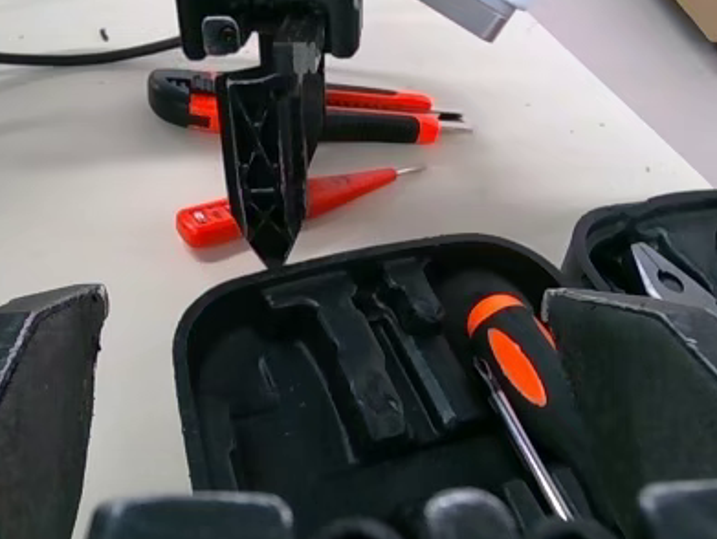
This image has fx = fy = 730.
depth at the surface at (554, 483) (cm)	21.5
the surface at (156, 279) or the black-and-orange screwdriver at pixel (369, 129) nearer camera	surface at (156, 279)
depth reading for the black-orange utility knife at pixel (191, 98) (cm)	32.6
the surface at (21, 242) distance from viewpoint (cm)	26.8
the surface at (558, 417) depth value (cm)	22.7
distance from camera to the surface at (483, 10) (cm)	23.2
